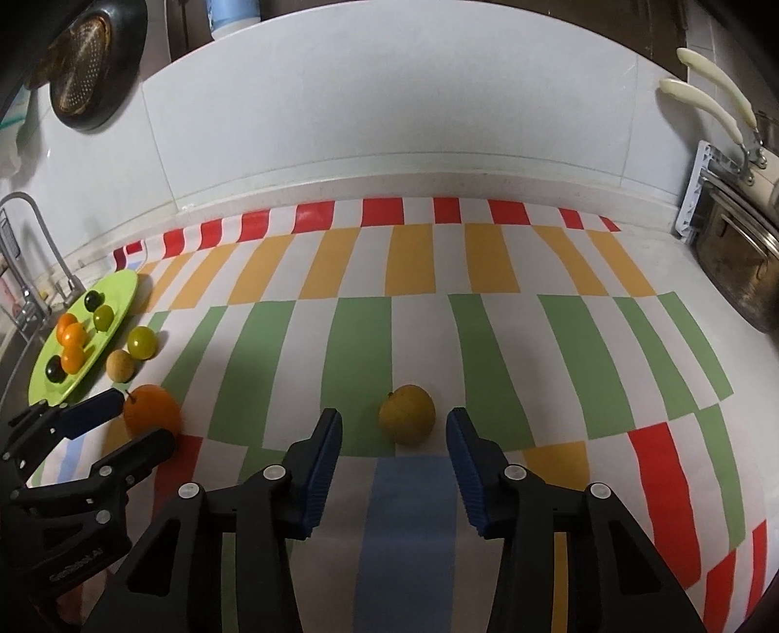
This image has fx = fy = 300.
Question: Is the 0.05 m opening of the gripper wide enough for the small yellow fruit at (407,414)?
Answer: Yes.

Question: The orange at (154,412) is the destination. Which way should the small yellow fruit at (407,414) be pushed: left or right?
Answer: Left.

